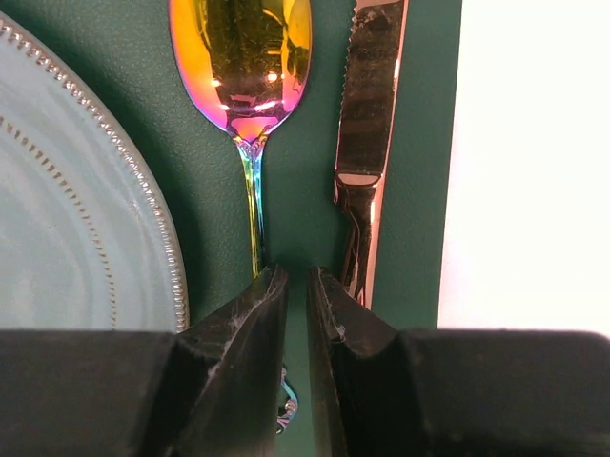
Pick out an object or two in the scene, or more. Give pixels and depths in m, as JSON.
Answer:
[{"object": "rose-gold knife", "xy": [367, 94], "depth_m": 0.134}, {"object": "rainbow spoon", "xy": [243, 57], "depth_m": 0.112}]

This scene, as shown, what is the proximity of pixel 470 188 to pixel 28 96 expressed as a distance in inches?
6.26

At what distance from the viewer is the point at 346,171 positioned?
0.142 m

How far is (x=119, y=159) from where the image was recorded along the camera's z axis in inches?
4.55

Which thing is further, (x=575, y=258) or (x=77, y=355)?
(x=575, y=258)

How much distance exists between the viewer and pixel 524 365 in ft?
0.104

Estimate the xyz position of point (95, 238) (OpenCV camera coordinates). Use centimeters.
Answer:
(-7.2, 0.4, 13.0)

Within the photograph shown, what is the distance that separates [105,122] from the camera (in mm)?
111

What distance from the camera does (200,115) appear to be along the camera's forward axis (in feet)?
0.433

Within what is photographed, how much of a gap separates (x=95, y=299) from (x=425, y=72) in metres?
0.149

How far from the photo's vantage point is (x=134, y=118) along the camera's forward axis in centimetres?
13.0

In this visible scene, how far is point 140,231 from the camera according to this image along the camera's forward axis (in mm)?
125

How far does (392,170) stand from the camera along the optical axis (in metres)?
0.147

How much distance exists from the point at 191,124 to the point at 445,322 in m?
0.141

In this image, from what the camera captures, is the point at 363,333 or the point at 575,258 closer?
the point at 363,333

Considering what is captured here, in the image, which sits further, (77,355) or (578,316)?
(578,316)

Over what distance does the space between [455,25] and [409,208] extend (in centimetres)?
6.9

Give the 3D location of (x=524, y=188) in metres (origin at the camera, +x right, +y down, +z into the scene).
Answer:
(0.094, -0.016, 0.157)
